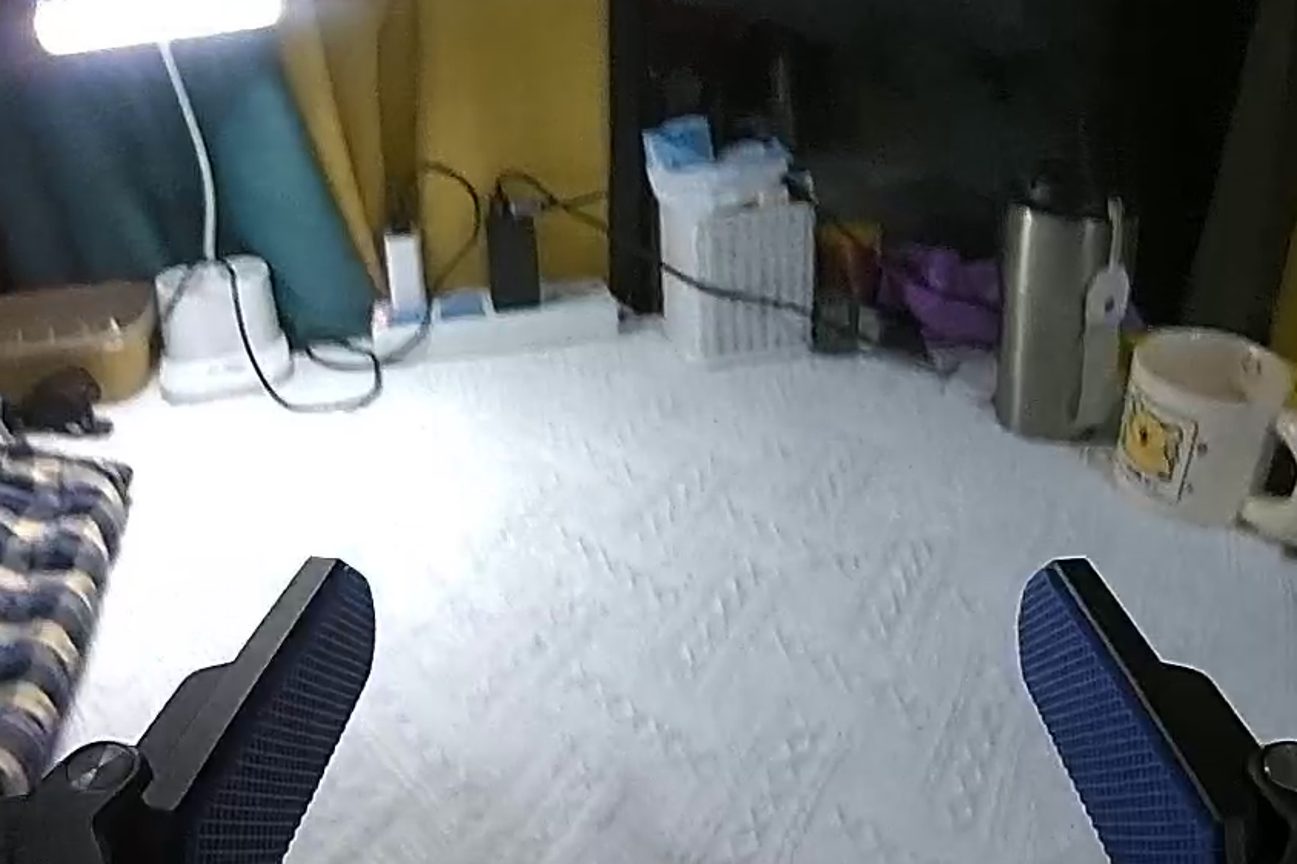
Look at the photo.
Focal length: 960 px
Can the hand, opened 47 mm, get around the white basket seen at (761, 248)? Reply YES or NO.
NO
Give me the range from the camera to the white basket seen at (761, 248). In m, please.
0.664 m
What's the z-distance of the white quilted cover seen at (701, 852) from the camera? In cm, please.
32.2 cm
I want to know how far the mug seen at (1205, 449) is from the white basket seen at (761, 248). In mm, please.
328 mm
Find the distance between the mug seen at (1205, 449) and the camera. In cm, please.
47.5 cm
